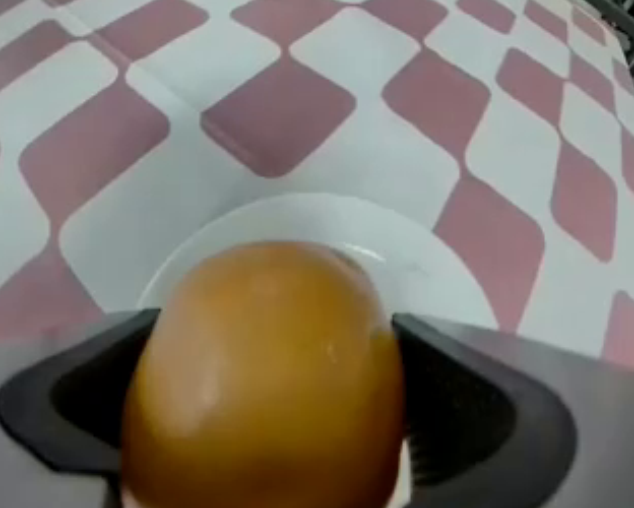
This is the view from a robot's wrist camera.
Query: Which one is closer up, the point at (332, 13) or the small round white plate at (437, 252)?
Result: small round white plate at (437, 252)
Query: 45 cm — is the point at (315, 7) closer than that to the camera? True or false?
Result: true
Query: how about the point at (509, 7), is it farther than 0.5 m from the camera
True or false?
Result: false
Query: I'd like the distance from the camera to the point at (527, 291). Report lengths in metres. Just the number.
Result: 0.153
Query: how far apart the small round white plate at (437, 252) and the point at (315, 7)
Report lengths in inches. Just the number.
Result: 8.3
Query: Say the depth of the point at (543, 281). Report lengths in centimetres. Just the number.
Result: 15.6
